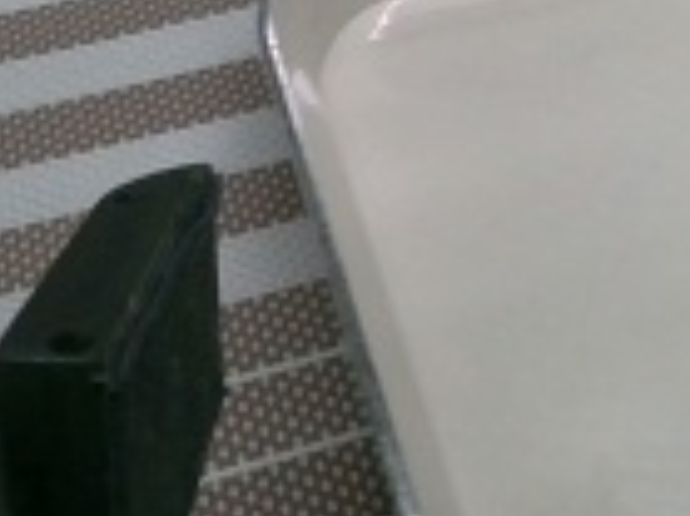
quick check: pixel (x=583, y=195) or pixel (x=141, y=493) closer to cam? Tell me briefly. Pretty sure it's pixel (x=141, y=493).
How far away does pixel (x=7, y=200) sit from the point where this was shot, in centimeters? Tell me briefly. It's roughly 16.9 cm from the lens.
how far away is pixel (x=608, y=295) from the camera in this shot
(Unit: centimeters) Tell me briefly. Roughly 15.7 cm.
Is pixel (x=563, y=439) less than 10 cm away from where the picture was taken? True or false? False
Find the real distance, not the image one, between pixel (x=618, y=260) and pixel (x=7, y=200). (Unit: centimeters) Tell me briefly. They're about 9.4 cm apart.
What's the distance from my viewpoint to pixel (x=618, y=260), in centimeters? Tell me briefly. About 16.0 cm.
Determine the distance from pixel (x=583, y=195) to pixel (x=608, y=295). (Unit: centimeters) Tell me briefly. Just about 1.8 cm.
